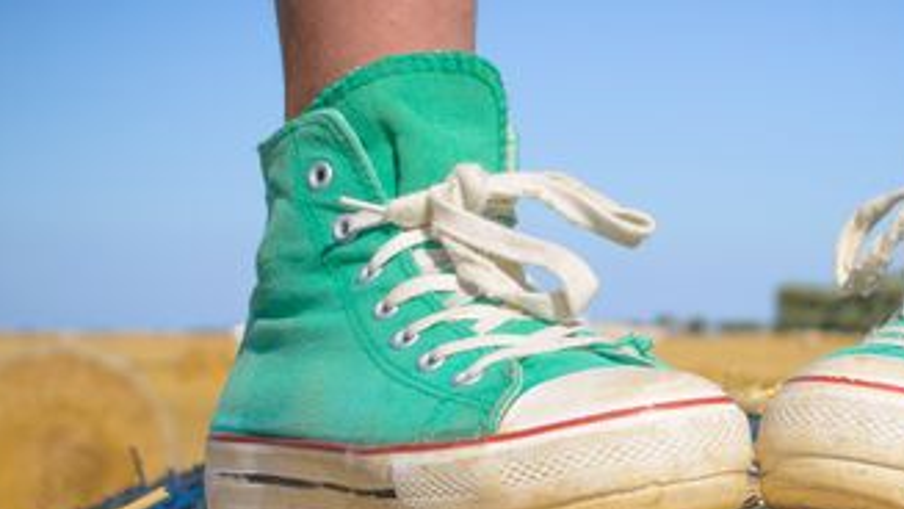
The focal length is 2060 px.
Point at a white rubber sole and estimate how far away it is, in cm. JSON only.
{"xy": [487, 479], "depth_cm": 76.7}
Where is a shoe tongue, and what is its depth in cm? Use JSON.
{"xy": [424, 117], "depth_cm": 81.8}
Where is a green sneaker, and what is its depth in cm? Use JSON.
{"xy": [446, 341], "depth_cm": 80.2}
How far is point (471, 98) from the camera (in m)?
0.828
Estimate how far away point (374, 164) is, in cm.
82.2
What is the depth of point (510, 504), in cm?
76.7
